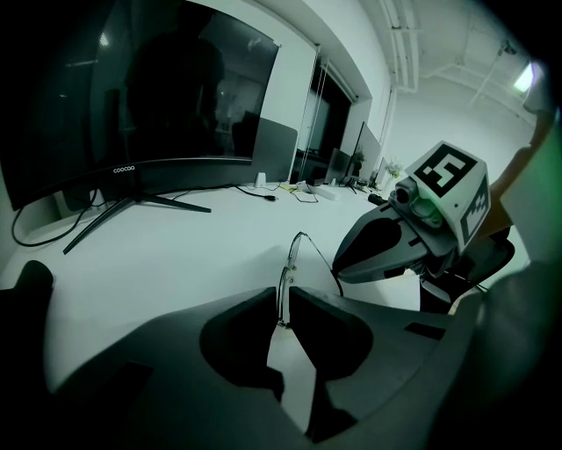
Pixel 266,148 or pixel 213,260, farther from camera?
A: pixel 213,260 B: pixel 266,148
B

Pixel 330,197 or pixel 194,264, farther from camera?
A: pixel 330,197 B: pixel 194,264
A

Pixel 205,169 or pixel 195,284, farther from camera?
A: pixel 205,169 B: pixel 195,284
A

Is pixel 342,304 nearer than 6 inches to the camera or not?
A: Yes B: No
A

